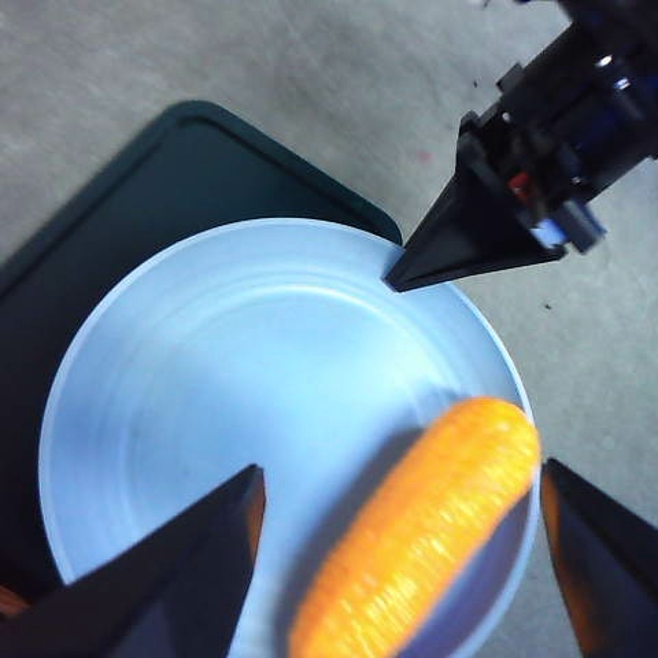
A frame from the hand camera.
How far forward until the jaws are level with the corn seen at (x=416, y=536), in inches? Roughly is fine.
4 inches
